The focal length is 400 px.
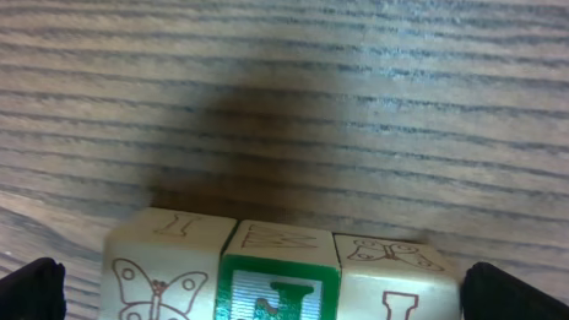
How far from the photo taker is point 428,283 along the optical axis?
99mm

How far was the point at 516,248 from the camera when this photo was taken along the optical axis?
12.7 centimetres

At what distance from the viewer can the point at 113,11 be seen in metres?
0.123

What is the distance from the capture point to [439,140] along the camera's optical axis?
0.407ft

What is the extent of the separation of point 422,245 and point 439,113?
4.1 cm

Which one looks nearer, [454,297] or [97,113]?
[454,297]

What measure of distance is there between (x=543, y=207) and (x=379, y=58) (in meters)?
0.069

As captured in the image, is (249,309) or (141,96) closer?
(249,309)

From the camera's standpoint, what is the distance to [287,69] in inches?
4.84

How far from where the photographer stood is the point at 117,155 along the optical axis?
128 mm

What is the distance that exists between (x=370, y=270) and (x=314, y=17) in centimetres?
7.5

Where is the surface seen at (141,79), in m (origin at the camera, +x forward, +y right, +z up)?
(0.125, -0.046, 0.026)

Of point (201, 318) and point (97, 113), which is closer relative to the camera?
point (201, 318)

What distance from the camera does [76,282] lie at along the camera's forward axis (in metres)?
0.135

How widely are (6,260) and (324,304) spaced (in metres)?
0.110

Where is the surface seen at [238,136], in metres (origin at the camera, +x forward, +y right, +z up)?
(0.126, -0.015, 0.008)

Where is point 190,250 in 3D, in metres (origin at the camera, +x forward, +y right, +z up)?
(0.100, -0.024, -0.023)

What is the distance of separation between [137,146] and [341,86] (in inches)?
2.68

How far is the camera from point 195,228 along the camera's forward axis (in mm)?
115

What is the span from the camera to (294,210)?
12.9 cm

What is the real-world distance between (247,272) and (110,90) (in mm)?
73
